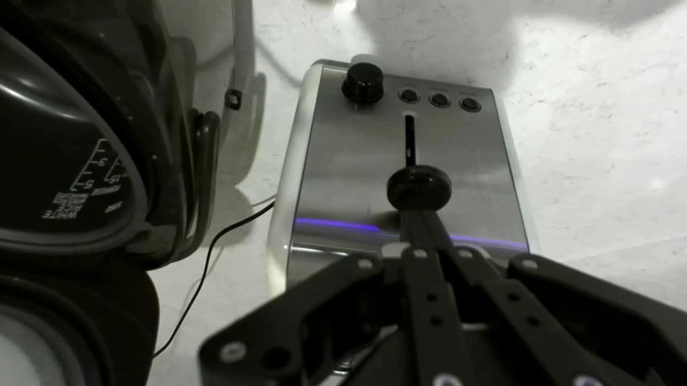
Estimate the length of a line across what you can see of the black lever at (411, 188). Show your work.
Physical size: about 3.1 cm
Edge pixels: (386, 188), (451, 188)
Size in pixels = 451 - 386 = 65 px
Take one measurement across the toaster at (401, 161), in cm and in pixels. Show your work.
Physical size: about 15.3 cm
Edge pixels: (280, 180), (510, 145)
Size in pixels = sqrt((510 - 280)^2 + (180 - 145)^2) = 233 px
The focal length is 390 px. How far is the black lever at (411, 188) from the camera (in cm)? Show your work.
Distance from the camera = focal length * physical size / size in pixels = 390 * 3.1 / 65 = 18.6 cm
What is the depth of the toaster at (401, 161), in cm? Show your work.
Distance from the camera = focal length * physical size / size in pixels = 390 * 15.3 / 233 = 25.6 cm
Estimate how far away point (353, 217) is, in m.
0.221
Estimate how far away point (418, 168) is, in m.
0.190
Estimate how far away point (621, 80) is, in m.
0.315
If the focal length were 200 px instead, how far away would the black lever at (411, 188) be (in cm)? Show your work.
Distance from the camera = focal length * physical size / size in pixels = 200 * 3.1 / 65 = 9.5 cm
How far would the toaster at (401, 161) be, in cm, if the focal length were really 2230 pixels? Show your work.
Distance from the camera = focal length * physical size / size in pixels = 2230 * 15.3 / 233 = 146.4 cm
